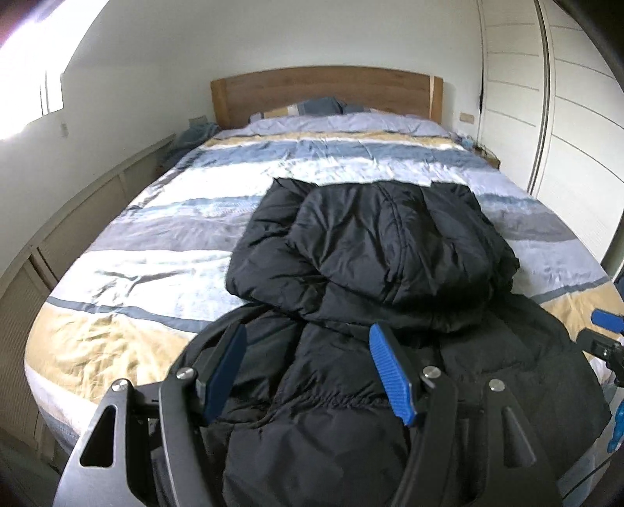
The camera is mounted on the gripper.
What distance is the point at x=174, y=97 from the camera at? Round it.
142 cm or so.
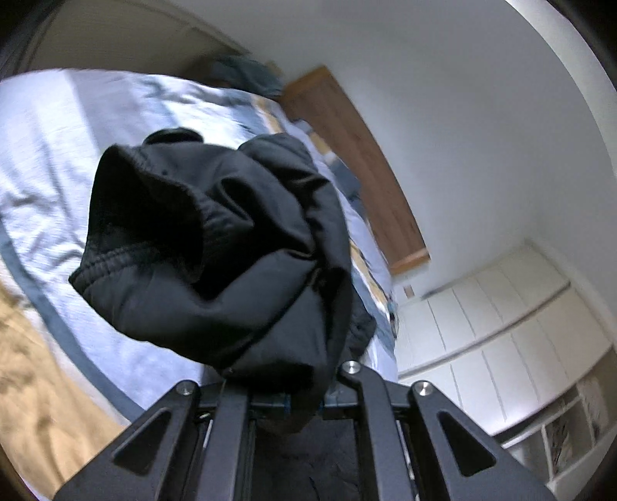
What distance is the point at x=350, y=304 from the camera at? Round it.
8 cm or so.
